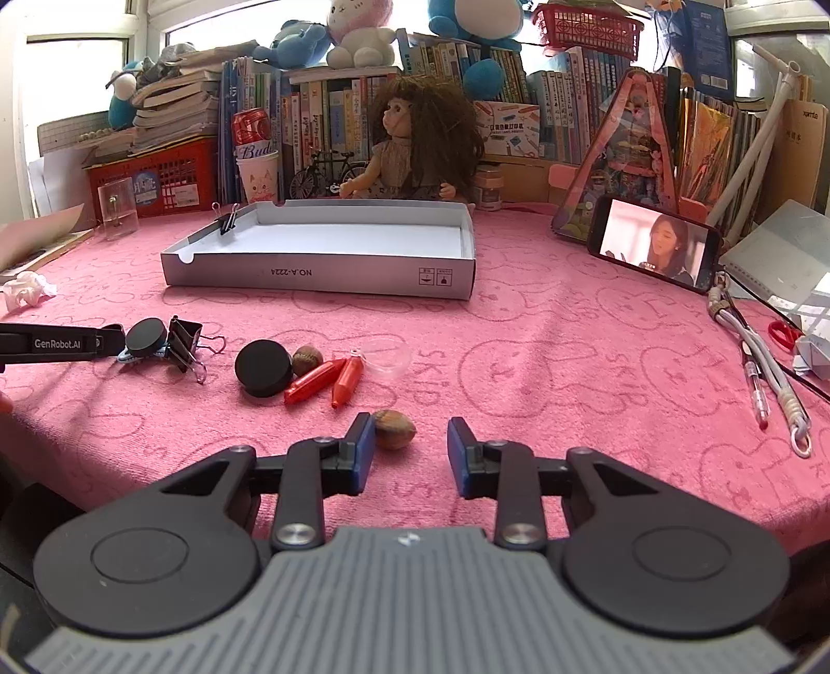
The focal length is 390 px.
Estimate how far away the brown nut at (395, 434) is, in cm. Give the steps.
Physical span ≈ 1.8 cm
Edge pixels: (393, 410), (397, 449)
Apparent span = √((397 − 393)² + (449 − 410)²) = 39 px
Depth = focal length × physical span ÷ apparent span = 390 × 1.8 ÷ 39 = 18.0 cm
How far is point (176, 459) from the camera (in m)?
0.162
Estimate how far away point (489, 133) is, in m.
0.590
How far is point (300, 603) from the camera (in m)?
0.040
